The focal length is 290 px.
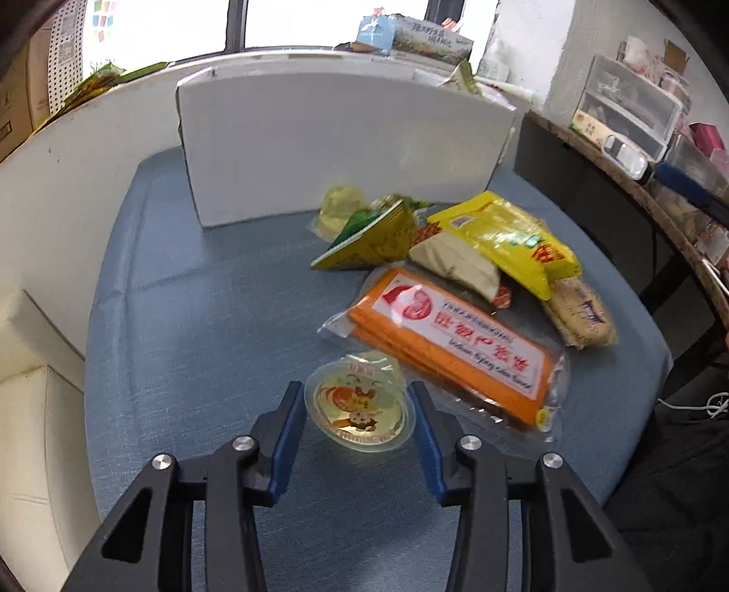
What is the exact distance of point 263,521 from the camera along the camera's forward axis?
8.9cm

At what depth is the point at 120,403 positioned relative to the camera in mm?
104

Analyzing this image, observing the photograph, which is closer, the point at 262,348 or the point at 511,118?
the point at 262,348

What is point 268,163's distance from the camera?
183 mm

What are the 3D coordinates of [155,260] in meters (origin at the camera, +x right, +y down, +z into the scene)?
(-0.158, -0.030, 0.173)

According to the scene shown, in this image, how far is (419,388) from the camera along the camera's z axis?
0.107 metres

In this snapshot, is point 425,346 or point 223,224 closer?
point 425,346

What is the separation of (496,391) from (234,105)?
0.760ft

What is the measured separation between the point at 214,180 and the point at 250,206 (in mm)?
38

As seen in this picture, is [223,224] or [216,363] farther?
[223,224]

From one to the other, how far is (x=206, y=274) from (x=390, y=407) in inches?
5.76

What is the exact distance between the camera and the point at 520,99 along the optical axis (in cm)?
52.1

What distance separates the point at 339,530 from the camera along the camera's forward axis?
0.092m

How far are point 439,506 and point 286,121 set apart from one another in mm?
243

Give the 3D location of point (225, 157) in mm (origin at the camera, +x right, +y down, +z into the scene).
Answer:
(-96, -98, 165)

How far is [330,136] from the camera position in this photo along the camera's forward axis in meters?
0.184

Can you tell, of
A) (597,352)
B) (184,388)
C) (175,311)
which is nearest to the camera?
(184,388)

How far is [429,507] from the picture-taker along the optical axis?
0.103m

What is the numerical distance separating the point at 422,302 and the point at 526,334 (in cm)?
8.2

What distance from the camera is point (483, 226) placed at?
8.60 inches

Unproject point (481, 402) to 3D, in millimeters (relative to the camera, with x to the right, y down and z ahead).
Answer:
(62, 55, 133)

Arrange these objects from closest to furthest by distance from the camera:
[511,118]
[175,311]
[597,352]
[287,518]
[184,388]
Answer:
1. [287,518]
2. [184,388]
3. [175,311]
4. [597,352]
5. [511,118]

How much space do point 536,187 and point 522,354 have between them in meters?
0.951
